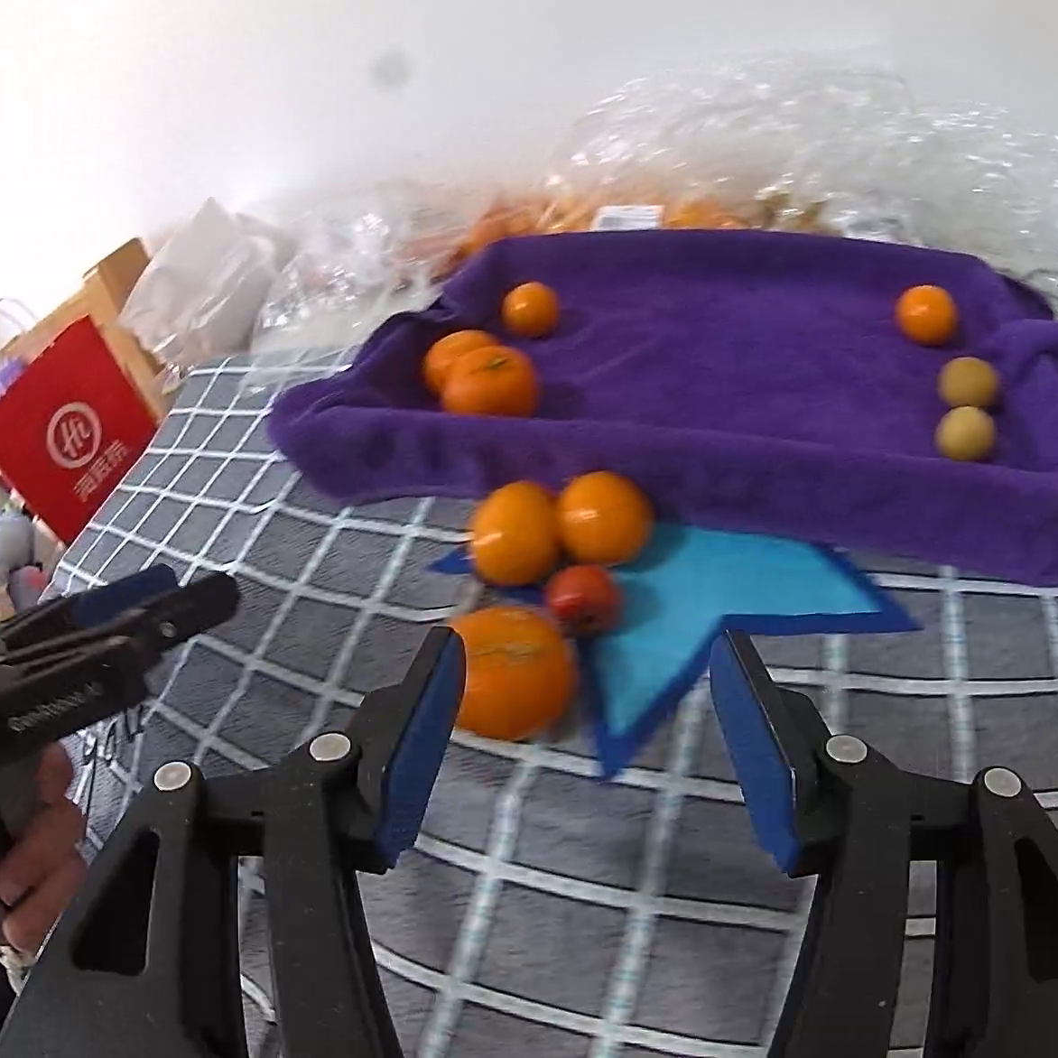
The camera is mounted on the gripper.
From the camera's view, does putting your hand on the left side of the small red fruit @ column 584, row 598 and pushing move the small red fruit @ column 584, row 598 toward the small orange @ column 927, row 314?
yes
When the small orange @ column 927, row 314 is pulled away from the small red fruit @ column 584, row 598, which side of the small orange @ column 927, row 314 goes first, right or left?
right
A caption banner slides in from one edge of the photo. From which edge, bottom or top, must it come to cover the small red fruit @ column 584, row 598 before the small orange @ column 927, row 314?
bottom
